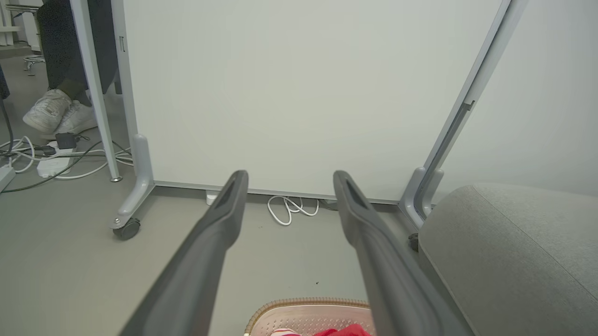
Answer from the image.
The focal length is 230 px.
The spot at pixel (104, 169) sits 85.6 centimetres from the camera.
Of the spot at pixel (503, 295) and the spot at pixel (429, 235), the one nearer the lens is the spot at pixel (503, 295).
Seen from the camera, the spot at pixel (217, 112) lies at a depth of 65.0 centimetres.
